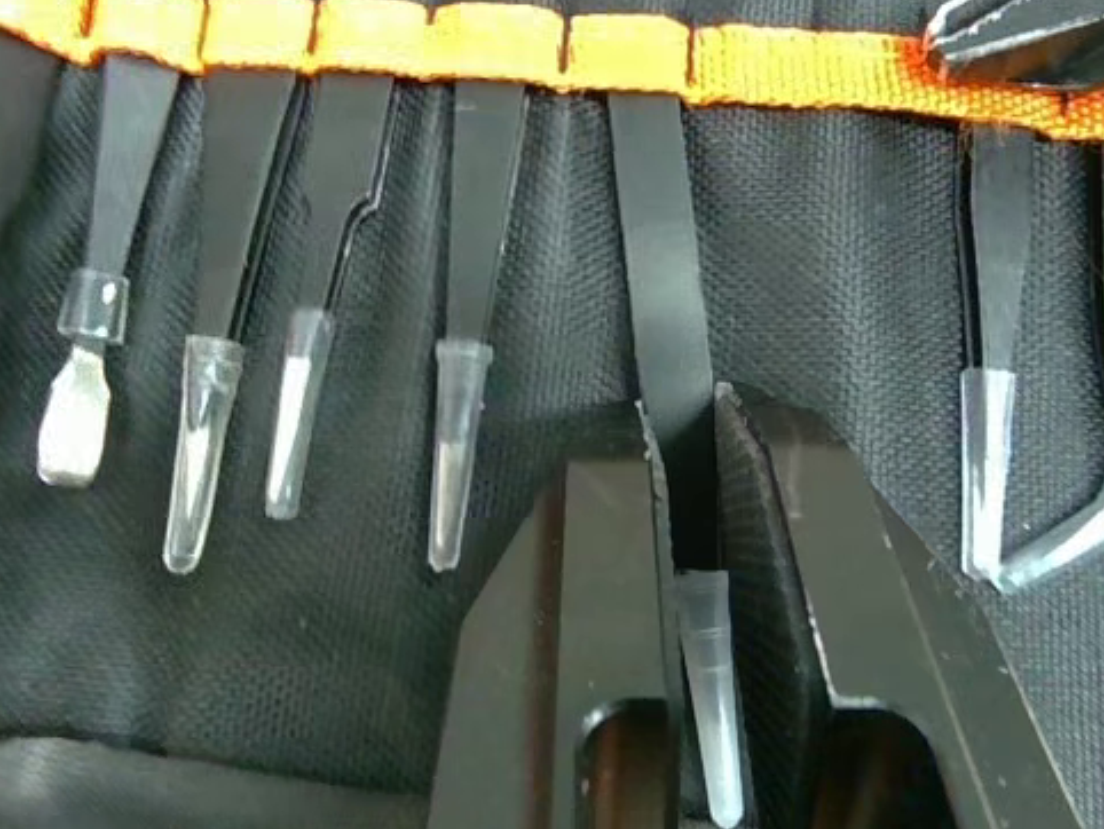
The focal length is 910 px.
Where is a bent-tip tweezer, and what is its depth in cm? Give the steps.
Pixel: (486, 106)
Opposite edges: (456, 565), (491, 83)
Apparent size = √((491 - 456)² + (565 - 83)²) = 483 px
Real size ≈ 5.7 cm
Depth = focal length × real size / apparent size = 910 × 5.7 / 483 = 10.7 cm
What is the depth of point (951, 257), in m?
0.10
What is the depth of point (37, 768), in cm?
9.2
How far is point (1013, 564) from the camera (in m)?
0.10
